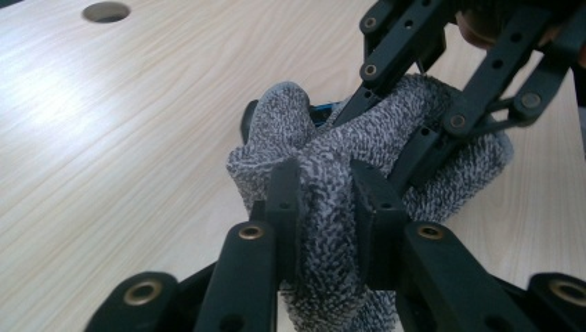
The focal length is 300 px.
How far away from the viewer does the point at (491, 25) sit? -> Its depth is about 13.7 cm.
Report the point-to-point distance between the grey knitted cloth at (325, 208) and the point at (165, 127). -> It's about 20.5 cm.
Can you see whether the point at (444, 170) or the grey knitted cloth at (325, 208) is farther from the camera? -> The point at (444, 170) sits farther back.
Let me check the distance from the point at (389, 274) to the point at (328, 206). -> ~2.3 cm
